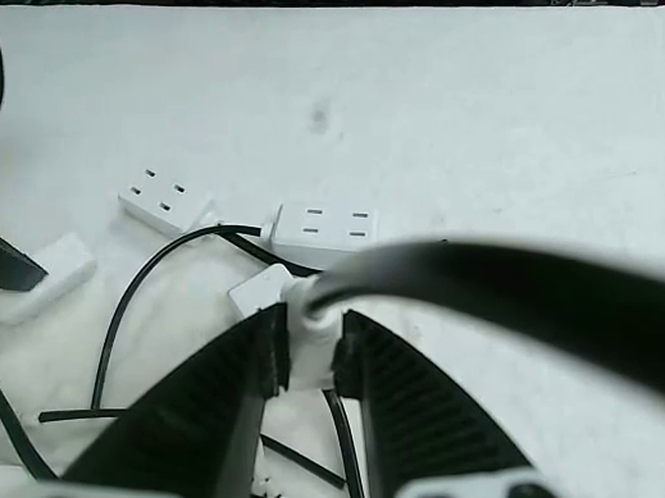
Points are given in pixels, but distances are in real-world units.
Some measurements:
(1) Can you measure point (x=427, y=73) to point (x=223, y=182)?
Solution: 14.6 centimeters
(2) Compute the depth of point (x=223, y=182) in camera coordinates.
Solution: 32.2 centimeters
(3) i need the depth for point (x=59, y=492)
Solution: 7.8 centimeters
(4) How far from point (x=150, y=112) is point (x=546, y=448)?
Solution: 29.7 centimeters
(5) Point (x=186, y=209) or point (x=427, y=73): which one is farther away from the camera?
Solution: point (x=427, y=73)
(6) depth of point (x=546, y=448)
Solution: 21.8 centimeters
